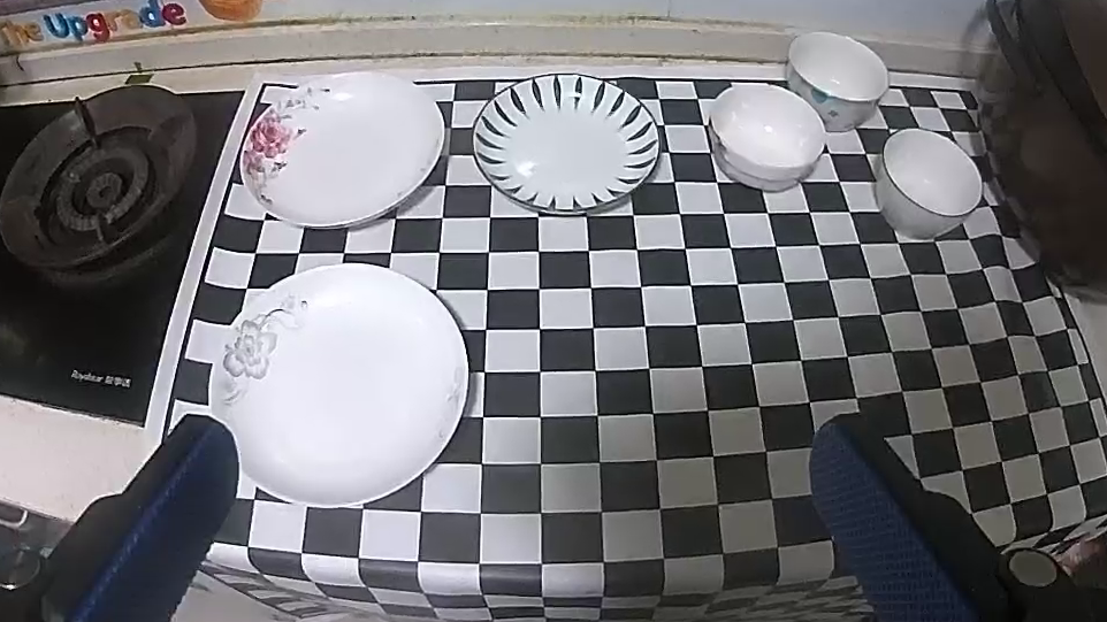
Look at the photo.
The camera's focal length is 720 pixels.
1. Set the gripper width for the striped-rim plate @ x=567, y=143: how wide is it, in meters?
0.181 meters
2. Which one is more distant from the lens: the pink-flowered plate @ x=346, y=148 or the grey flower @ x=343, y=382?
The pink-flowered plate is more distant.
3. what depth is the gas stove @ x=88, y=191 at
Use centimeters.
Looks like 63.9 centimeters.
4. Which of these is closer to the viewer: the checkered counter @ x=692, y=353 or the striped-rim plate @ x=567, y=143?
Should be the checkered counter.
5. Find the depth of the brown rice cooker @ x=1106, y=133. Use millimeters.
It's roughly 455 millimeters from the lens.
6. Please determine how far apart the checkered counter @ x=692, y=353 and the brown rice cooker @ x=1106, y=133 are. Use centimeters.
Estimated: 41.0 centimeters.
